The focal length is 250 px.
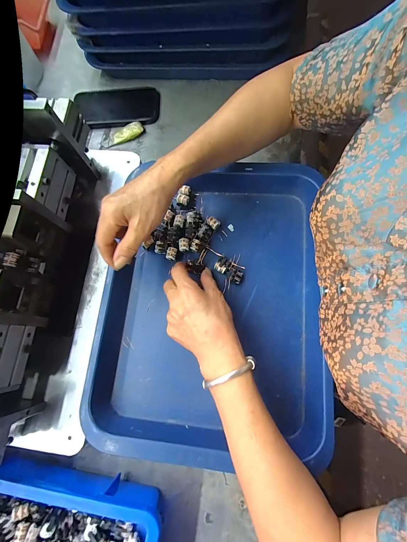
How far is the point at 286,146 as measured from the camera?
17.43 inches

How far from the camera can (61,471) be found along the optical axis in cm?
33.2

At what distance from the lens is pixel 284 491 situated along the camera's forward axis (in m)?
0.20

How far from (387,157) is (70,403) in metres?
0.42

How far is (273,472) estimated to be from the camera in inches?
8.35

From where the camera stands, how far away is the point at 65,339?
352mm

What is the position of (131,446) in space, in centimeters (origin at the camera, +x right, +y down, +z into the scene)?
(-8.1, 19.8, 28.6)

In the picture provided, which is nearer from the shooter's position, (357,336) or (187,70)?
(357,336)

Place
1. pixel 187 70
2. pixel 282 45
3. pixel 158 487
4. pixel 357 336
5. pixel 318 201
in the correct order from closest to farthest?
pixel 357 336
pixel 318 201
pixel 158 487
pixel 282 45
pixel 187 70

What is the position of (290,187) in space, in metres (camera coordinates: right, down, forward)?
(0.128, -0.124, 0.374)

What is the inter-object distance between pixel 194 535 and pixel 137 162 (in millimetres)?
535

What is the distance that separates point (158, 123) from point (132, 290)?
336 mm

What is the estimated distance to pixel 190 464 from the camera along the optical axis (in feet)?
0.92

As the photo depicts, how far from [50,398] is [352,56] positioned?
500 mm

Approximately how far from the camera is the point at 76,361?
348 mm

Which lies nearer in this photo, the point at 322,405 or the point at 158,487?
the point at 322,405

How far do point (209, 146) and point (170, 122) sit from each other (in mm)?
269

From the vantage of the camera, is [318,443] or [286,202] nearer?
[318,443]

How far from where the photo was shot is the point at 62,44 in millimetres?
559

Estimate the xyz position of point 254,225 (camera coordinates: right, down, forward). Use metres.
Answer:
(0.077, -0.069, 0.384)

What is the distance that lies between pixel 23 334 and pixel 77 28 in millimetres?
513

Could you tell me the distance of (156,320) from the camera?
14.24 inches

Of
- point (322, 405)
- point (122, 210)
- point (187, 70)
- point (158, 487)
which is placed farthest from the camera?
point (187, 70)
